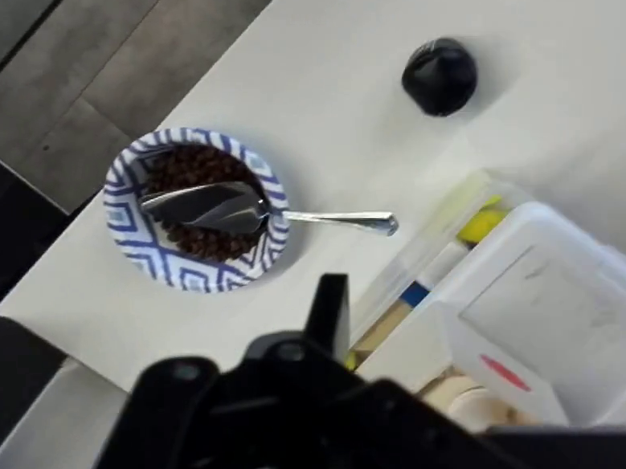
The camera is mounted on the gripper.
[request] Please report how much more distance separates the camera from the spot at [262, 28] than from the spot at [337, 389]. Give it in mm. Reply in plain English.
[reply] The spot at [262, 28] is farther by 375 mm.
